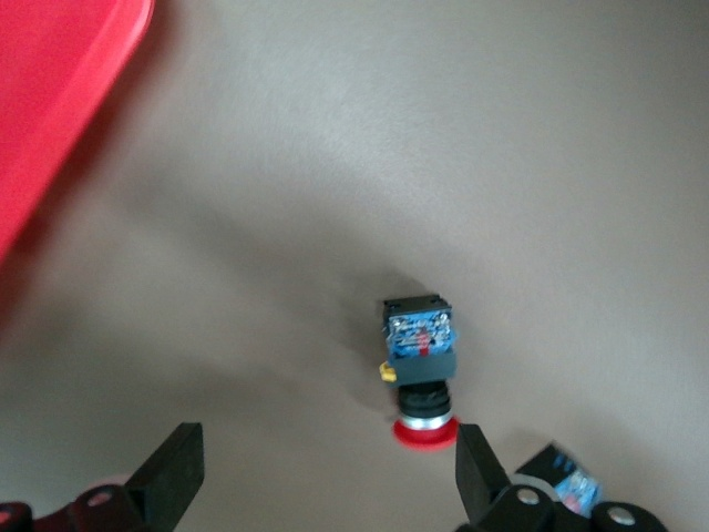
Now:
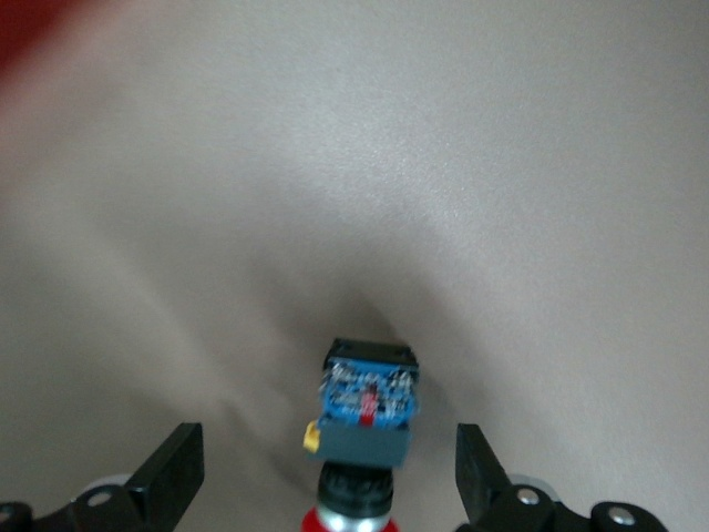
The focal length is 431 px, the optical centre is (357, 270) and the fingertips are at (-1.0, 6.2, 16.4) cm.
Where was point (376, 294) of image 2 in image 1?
[406, 263]
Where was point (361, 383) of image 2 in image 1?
[415, 328]
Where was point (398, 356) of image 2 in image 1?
[434, 303]
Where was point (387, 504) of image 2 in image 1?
[448, 404]
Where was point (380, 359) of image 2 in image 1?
[424, 309]
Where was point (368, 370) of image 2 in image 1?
[418, 319]
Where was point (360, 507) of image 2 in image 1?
[431, 409]
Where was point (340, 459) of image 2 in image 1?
[411, 382]
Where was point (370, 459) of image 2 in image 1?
[431, 377]
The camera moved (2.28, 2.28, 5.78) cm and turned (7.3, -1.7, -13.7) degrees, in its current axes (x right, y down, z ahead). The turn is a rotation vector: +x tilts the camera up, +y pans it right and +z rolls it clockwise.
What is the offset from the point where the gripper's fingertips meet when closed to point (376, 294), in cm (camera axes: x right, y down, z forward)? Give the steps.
In image 1: (406, 263)
Lens distortion: small
With the camera's turn undone = (406, 263) rotated by (-7.3, 1.7, 13.7) degrees = (413, 331)
Disparity in x = 413 - 376 = 37 px
Pixels from centre = 413 - 357 = 56 px
Depth = (focal length * move right - pixels from centre * move ahead) / disparity = (431 * 2.28 - 56 * 5.78) / 37 = (982.68 - 323.68) / 37 = 659 / 37 = 17.8 cm
Right of the camera = (x - centre x) * depth / focal length = (376 - 357) * 17.8 / 431 = 0.8 cm
Down from the camera = (y - centre y) * depth / focal length = (294 - 270) * 17.8 / 431 = 1.0 cm
From the fingertips = (right, down, depth) - fingertips = (0.8, 1.0, 17.8) - (-1.0, 6.2, 16.4) = (1.8, -5.2, 1.4) cm
Would closing now pinch that exact spot? no
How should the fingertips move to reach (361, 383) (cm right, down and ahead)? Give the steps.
In image 1: (415, 328)
Lens distortion: small
With the camera's turn undone = (415, 328) rotated by (-7.3, 1.7, 13.7) degrees = (407, 399)
Disparity in x = 407 - 361 = 46 px
Pixels from centre = 407 - 357 = 50 px
Depth = (focal length * move right - pixels from centre * move ahead) / disparity = (431 * 2.28 - 50 * 5.78) / 46 = (982.68 - 289) / 46 = 693.68 / 46 = 15.1 cm
Right of the camera = (x - centre x) * depth / focal length = (361 - 357) * 15.1 / 431 = 0.1 cm
Down from the camera = (y - centre y) * depth / focal length = (383 - 270) * 15.1 / 431 = 4.0 cm
From the fingertips = (right, down, depth) - fingertips = (0.1, 4.0, 15.1) - (-1.0, 6.2, 16.4) = (1.1, -2.2, -1.3) cm
Would closing now pinch that exact spot? no
